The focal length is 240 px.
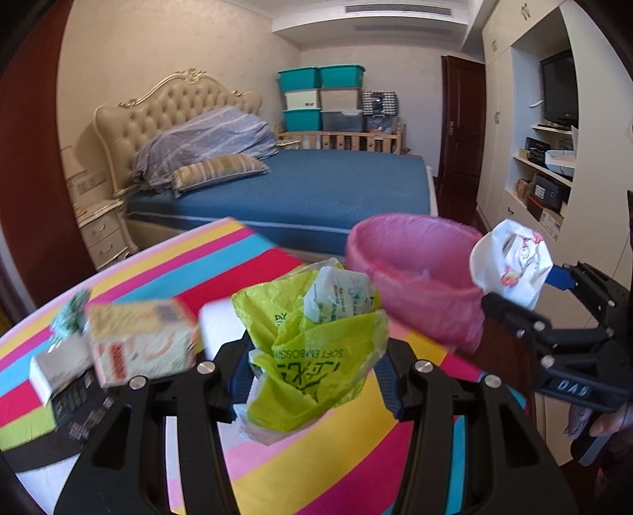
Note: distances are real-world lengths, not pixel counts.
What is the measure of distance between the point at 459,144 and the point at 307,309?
153.40 inches

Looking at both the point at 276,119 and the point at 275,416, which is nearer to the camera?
the point at 275,416

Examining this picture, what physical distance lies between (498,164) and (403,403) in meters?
2.433

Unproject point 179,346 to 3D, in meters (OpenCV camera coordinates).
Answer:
(-0.118, 0.072, 0.176)

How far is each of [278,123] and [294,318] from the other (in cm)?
366.3

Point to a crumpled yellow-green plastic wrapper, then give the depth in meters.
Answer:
(317, 356), 0.081 meters

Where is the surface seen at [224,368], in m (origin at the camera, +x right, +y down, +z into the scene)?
(-0.033, 0.038, 0.078)

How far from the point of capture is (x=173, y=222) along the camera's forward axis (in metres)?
1.207

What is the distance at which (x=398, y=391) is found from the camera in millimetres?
71

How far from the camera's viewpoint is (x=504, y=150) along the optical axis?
146.6 cm

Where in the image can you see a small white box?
[59,364]

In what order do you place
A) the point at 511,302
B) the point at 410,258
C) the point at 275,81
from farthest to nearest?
1. the point at 275,81
2. the point at 410,258
3. the point at 511,302

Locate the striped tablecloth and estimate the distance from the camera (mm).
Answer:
(277, 456), 134 mm

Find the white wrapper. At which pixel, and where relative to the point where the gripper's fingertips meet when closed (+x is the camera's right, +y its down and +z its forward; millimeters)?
[510,262], offset (126, -35, -8)

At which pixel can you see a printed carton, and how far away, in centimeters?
(142,344), 14.5 centimeters

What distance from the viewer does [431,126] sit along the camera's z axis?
3.072 m

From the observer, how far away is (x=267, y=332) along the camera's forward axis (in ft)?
0.304

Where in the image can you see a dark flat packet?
(79,404)

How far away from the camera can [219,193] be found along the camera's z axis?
1.089 meters

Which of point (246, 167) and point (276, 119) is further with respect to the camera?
point (276, 119)

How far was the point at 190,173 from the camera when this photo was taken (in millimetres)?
1148

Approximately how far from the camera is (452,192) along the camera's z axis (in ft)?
10.189

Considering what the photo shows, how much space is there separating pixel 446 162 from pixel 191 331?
389.7 centimetres
